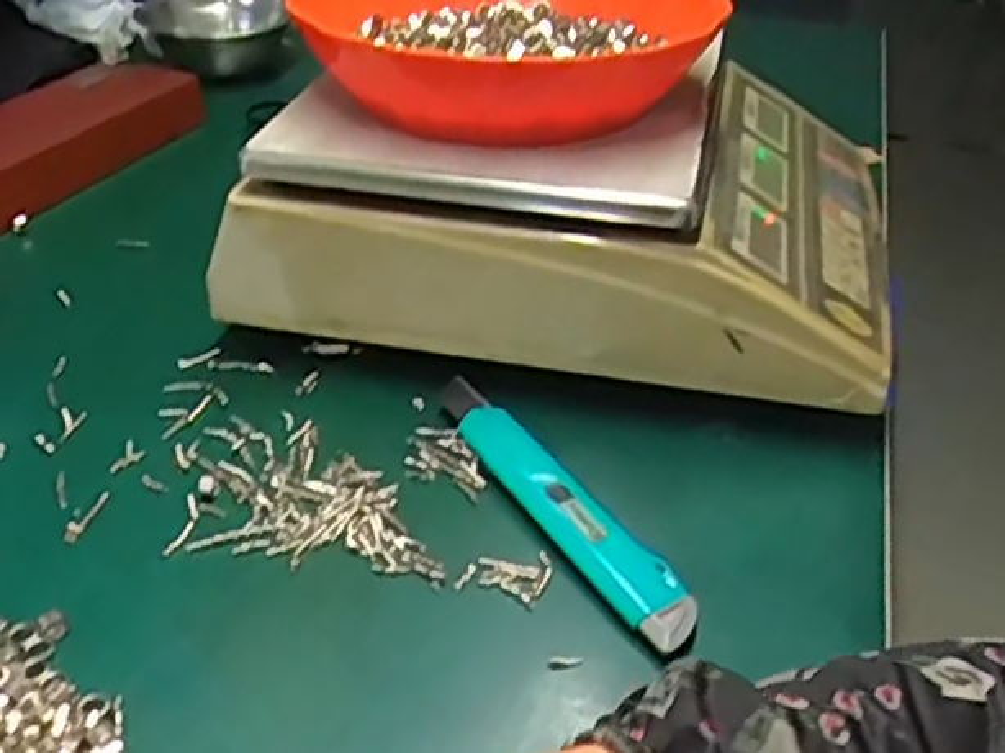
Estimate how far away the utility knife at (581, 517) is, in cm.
43.5
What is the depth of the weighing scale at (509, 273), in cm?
59.4
